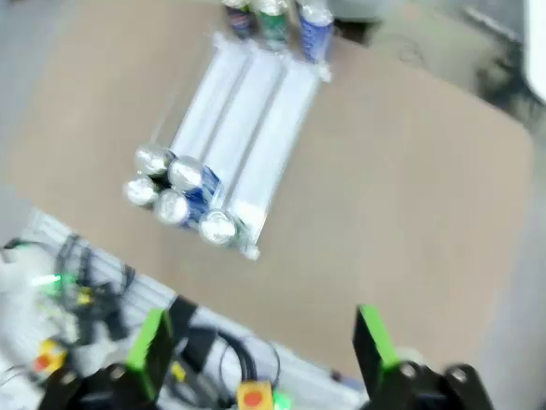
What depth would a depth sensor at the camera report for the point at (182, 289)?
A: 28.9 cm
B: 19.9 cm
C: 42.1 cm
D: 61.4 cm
D
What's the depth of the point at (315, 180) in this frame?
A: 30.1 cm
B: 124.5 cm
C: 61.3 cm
C
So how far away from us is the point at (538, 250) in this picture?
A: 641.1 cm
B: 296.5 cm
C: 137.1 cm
C
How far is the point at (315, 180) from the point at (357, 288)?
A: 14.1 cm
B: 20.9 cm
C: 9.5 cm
B
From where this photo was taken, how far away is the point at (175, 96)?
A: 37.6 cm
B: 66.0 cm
B
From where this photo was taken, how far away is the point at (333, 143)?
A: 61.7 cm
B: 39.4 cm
A
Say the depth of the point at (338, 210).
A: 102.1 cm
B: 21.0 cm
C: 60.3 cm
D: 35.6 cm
C
